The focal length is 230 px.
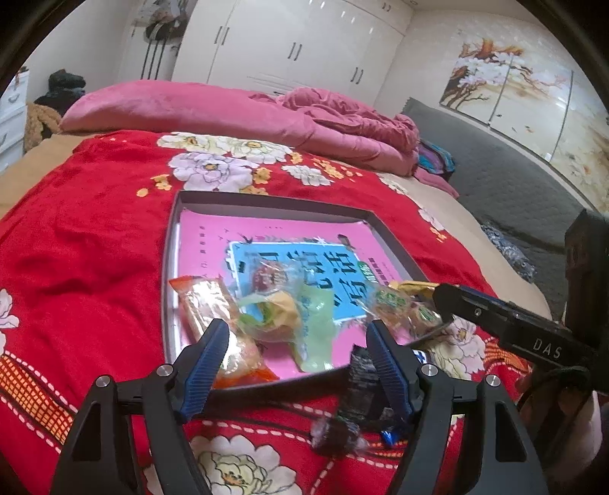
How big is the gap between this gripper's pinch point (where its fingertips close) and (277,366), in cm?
6.6

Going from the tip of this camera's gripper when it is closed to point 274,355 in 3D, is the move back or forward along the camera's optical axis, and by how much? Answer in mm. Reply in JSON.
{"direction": "forward", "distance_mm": 48}

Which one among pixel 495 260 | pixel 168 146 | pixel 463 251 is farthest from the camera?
pixel 495 260

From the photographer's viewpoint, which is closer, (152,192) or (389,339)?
(389,339)

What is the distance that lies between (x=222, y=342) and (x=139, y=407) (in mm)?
53

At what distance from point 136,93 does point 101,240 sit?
54.2 cm

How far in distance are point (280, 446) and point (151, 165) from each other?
0.412m

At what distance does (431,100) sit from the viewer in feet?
5.337

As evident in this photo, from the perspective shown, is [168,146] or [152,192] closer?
[152,192]

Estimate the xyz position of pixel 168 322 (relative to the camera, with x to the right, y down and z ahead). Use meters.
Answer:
(-0.095, 0.044, 0.147)

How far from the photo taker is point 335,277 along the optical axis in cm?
27.3

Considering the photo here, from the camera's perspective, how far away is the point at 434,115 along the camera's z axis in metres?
1.505

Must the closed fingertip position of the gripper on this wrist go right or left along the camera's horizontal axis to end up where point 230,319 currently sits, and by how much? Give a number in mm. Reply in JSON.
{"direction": "left", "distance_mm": 49}

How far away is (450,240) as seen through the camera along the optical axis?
0.478m

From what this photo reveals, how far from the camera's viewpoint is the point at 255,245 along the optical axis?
10.45 inches

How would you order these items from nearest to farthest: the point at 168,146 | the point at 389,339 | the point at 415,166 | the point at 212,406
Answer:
1. the point at 389,339
2. the point at 212,406
3. the point at 168,146
4. the point at 415,166

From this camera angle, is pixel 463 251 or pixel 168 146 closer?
pixel 168 146

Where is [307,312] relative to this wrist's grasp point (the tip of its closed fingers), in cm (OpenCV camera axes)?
(0.7, 1.0, 7.2)

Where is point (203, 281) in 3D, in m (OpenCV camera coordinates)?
(-0.076, 0.016, 0.173)

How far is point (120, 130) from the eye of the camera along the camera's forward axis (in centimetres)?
36.9

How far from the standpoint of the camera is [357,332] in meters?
0.221

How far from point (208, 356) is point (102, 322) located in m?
0.135

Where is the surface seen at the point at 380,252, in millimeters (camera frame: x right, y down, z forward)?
(122, -14, 343)

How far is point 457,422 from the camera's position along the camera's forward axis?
0.531ft

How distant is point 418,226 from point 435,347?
1.024 feet

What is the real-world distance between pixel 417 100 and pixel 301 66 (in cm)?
126.5

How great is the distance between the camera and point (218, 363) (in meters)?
0.095
